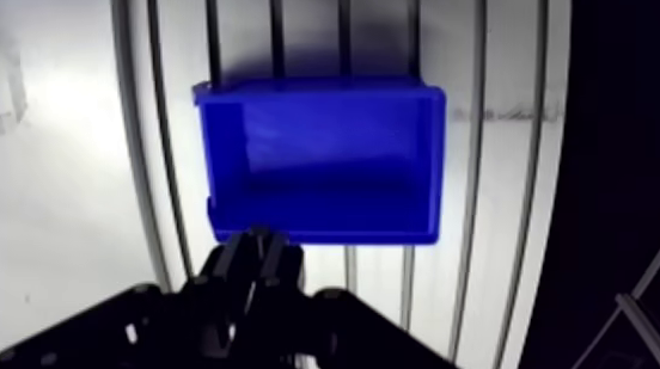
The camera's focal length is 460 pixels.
1. What's the camera's distance to point (132,17)? Answer in centimetres.
32.7
2. Taking depth into account, what's the distance between point (132,17) and point (441,42)? Answer in centimetres.
24.3
3. If I'm looking through this camera, how far away is point (401,272)? Answer in centimetres.
38.9
4. Please report the distance between the lens and point (486,159). Answer in centimetres.
34.8
5. What's the range from the camera to point (322,124)? Answer in centimetres.
34.7
6. Please tell me the depth of point (441,42) as seen from the camera. Answer in centimetres.
31.9
7. Give an estimate of the distance between point (486,159) and point (316,66). Answer in centimetres.
15.0
